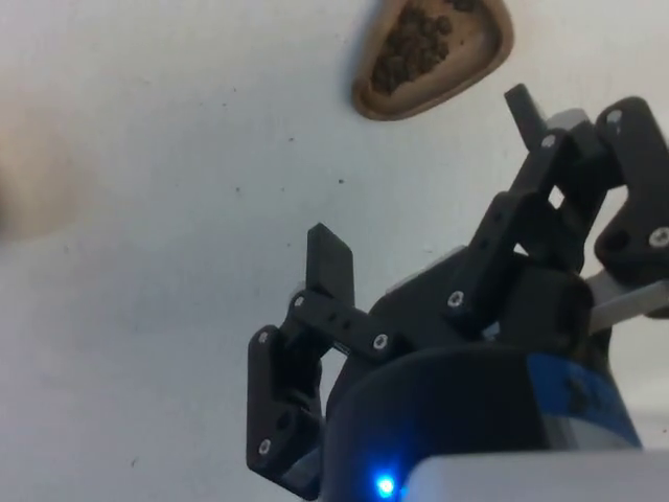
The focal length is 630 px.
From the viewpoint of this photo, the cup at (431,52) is 36.2 cm away.
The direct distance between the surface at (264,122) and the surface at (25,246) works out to 18.7 cm.
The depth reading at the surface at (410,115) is 38.6 cm.
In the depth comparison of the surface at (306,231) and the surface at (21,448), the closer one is the surface at (306,231).
